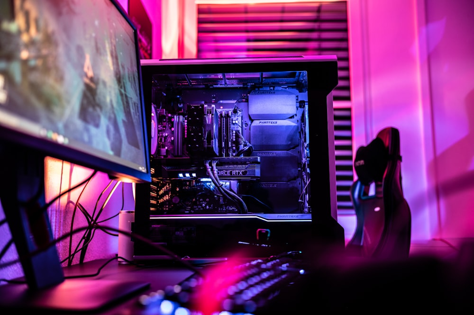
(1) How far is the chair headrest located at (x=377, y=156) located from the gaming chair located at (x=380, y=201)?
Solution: 0.2 m
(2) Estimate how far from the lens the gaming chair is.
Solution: 2.4 m
